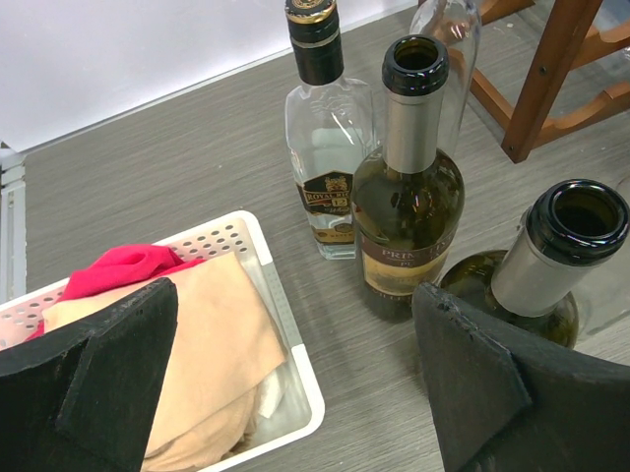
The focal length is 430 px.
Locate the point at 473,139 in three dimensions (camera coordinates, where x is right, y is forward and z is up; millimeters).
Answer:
(188, 510, 115)

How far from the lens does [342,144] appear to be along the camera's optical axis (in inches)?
11.62

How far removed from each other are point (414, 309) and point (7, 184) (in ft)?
2.200

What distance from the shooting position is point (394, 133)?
0.213m

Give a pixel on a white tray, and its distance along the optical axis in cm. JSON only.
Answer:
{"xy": [296, 344], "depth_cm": 34.1}

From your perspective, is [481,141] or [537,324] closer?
[537,324]

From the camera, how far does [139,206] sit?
1.755ft

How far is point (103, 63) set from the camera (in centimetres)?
56.5

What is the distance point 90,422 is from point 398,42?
0.179 meters

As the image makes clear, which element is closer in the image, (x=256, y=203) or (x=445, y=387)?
(x=445, y=387)

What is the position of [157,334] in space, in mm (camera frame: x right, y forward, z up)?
(-48, 127, -30)

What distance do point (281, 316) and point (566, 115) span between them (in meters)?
0.389

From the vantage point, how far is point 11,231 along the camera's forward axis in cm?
55.9

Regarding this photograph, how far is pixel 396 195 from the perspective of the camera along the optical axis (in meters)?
0.250

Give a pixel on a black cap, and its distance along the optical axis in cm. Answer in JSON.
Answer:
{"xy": [319, 59], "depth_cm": 25.1}

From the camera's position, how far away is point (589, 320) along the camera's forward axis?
39.9 cm

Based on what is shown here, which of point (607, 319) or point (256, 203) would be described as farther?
point (256, 203)

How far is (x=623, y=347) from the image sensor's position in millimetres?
384

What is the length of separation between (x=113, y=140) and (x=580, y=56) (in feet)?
1.849
